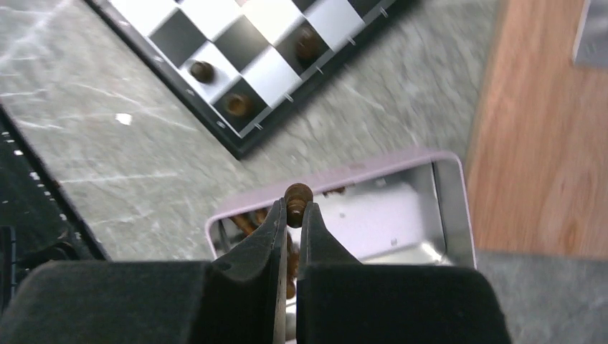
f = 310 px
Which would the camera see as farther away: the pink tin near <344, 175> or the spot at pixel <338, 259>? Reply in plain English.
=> For the pink tin near <344, 175> versus the spot at pixel <338, 259>, the deeper object is the pink tin near <344, 175>.
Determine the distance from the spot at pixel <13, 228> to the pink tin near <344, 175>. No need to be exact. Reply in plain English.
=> The straight-line distance between the spot at pixel <13, 228> and the pink tin near <344, 175> is 27 cm.
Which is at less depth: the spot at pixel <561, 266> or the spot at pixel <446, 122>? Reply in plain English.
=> Of the spot at pixel <561, 266> and the spot at pixel <446, 122>, the one in front from the camera's view is the spot at pixel <446, 122>.
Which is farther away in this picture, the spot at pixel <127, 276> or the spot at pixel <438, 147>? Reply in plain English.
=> Looking at the spot at pixel <127, 276> and the spot at pixel <438, 147>, the one further back is the spot at pixel <438, 147>.
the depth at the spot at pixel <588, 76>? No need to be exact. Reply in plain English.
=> Measured from the camera, the spot at pixel <588, 76> is 26 cm away.
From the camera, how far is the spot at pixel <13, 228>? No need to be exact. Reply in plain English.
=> From the look of it, the spot at pixel <13, 228> is 25 cm from the camera.
